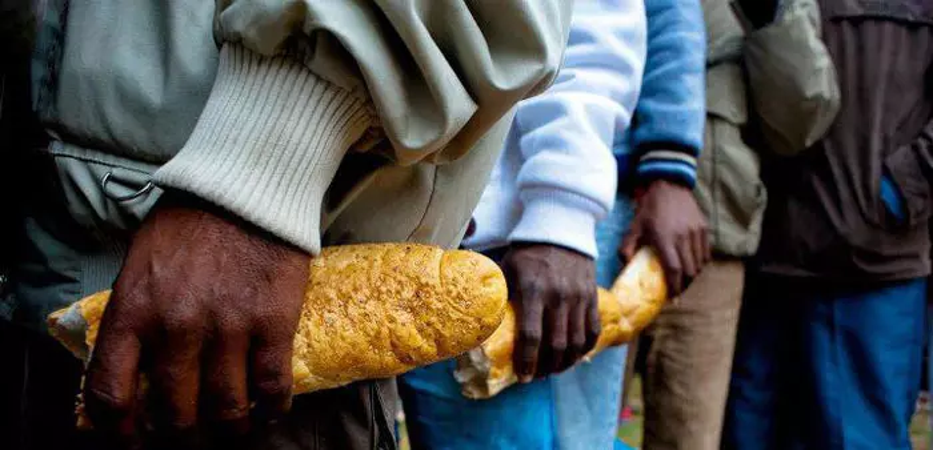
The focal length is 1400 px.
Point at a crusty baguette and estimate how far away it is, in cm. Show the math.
Location: (365, 312)
Opposite edges: (57, 336), (505, 300)
Apparent size = √((505 − 57)² + (336 − 300)²) = 449 px
True size ≈ 28.0 cm
Depth = focal length × true size / apparent size = 1400 × 28.0 / 449 = 87.3 cm
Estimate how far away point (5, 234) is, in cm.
93.7
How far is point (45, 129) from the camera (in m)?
0.90
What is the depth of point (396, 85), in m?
0.82
